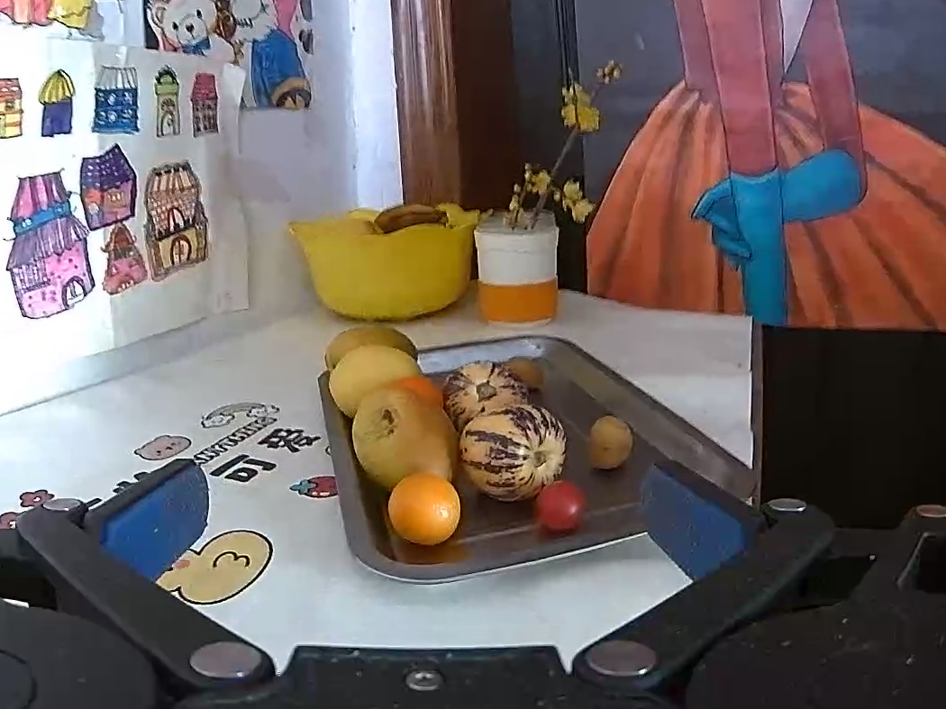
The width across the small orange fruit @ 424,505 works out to 3 centimetres.
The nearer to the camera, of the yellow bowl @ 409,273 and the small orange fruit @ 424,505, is the small orange fruit.
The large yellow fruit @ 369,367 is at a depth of 45 centimetres.
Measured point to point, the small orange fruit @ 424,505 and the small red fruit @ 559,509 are 7 centimetres apart.
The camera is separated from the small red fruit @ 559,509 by 31 centimetres.
